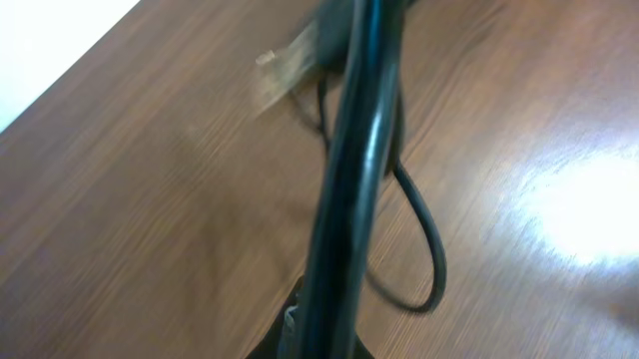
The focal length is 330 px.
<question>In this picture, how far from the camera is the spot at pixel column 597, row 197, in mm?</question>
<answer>Roughly 305 mm from the viewpoint.</answer>
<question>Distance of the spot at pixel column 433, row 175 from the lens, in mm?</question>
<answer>Somewhere near 324 mm.</answer>
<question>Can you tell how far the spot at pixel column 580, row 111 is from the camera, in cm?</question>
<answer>The camera is 33.7 cm from the spot at pixel column 580, row 111.</answer>
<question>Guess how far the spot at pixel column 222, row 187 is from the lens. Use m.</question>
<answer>I'd say 0.337 m.</answer>
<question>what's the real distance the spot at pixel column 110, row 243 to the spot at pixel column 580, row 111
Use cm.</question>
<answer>Somewhere around 50.5 cm.</answer>
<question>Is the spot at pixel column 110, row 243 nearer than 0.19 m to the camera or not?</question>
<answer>no</answer>
